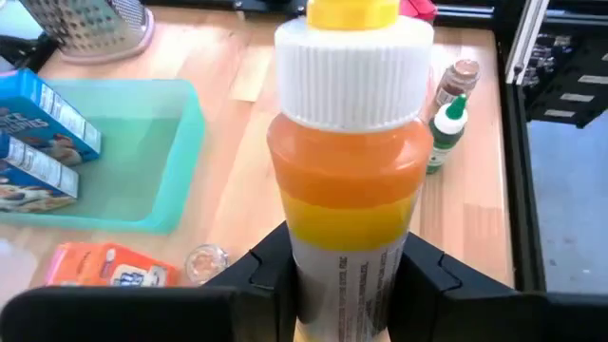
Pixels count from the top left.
**Question:** Tell me the actual length of the white cap @ <353, 72>.
**Answer:** 2.5 cm

**Question:** Quick check: width of the white cap @ <353, 72>?
**Answer:** 1.5 cm

**Question:** Next: the green tray or the orange carton, which is closer to the camera?
**Answer:** the orange carton

